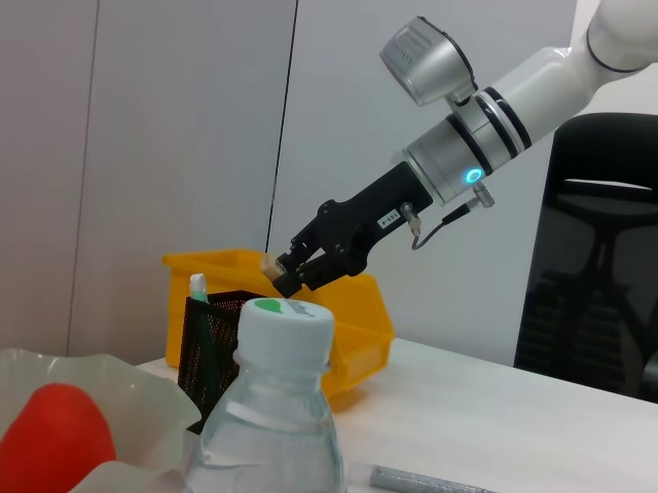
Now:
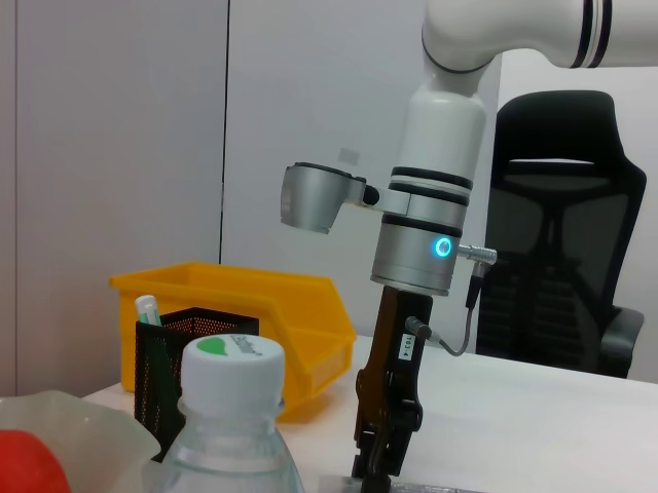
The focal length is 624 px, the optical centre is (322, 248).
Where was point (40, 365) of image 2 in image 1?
[91, 333]
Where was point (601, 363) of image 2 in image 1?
[642, 391]
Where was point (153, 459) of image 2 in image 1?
[193, 428]
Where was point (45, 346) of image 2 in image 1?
[98, 316]
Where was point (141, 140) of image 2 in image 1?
[203, 128]
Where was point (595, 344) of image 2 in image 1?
[638, 373]
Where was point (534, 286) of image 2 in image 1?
[579, 308]
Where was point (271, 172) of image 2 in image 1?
[324, 169]
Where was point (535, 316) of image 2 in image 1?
[577, 340]
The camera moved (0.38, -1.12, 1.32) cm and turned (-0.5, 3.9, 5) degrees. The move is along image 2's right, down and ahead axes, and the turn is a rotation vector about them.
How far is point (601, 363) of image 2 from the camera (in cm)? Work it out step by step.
Same point in image 1: (642, 391)
Lens distortion: small
Corrected for the turn = (642, 391) rotated by (0.5, -3.9, -5) degrees = (600, 355)
Shift in y = 355 − 363 = -8 px, too small to triangulate
Estimated depth ≈ 125.1 cm
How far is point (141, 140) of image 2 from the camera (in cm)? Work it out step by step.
Same point in image 1: (203, 128)
Lens distortion: small
Corrected for the turn = (203, 128) rotated by (0.5, -3.9, -5) degrees = (148, 133)
Shift in x = 148 − 141 = 7 px, too small to triangulate
Estimated depth ≈ 75.5 cm
